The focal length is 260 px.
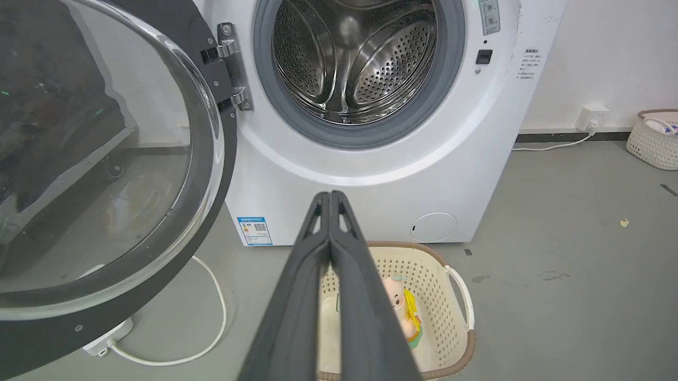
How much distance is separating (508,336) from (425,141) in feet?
1.448

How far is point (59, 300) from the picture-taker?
216 mm

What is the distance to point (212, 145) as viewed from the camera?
32.3 cm

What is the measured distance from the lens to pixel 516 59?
1.286 ft

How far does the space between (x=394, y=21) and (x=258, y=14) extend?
1.361ft

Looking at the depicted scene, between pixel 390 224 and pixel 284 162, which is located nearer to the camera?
pixel 284 162

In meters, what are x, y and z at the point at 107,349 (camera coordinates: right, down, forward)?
(-0.497, 0.361, 0.535)

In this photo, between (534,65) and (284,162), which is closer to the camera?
(534,65)

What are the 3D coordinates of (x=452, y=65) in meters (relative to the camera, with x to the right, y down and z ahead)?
(0.191, -0.196, 0.420)

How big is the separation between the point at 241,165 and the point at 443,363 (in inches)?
20.72

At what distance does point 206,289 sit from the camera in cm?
64.0

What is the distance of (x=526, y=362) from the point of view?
18.95 inches

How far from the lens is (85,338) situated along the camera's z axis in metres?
0.296

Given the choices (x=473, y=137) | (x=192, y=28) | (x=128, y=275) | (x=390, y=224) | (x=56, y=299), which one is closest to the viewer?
(x=56, y=299)

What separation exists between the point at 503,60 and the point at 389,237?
443 mm

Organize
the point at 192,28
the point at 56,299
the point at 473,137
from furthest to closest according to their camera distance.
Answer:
1. the point at 473,137
2. the point at 192,28
3. the point at 56,299

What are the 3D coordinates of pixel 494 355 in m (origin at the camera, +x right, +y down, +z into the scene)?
(0.314, 0.340, 0.496)

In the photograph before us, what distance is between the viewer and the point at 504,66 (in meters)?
0.414

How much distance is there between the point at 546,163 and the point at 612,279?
20.18 inches

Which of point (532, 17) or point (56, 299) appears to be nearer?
point (56, 299)

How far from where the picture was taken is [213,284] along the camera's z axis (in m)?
0.648

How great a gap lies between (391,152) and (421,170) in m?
0.074

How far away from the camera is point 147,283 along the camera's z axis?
1.153ft
